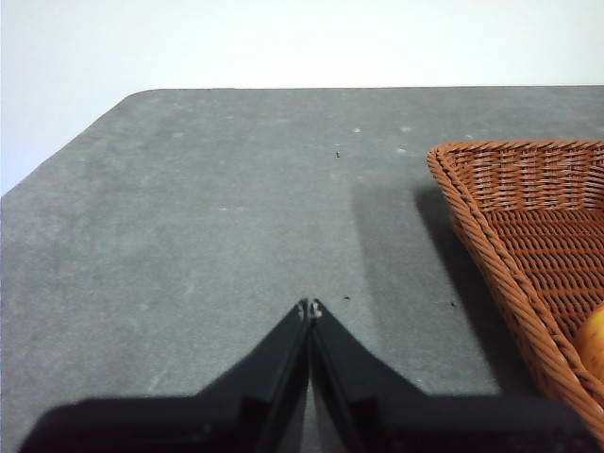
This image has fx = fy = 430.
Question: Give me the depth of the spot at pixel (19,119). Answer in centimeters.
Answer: ~73.3 centimeters

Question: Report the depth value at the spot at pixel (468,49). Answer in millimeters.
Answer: ~703 millimeters

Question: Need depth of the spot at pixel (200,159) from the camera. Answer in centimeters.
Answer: ~49.5 centimeters

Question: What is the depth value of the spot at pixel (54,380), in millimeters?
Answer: ~247 millimeters

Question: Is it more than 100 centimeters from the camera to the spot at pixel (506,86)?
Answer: No

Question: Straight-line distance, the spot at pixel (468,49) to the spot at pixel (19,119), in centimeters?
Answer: ~76.2 centimeters

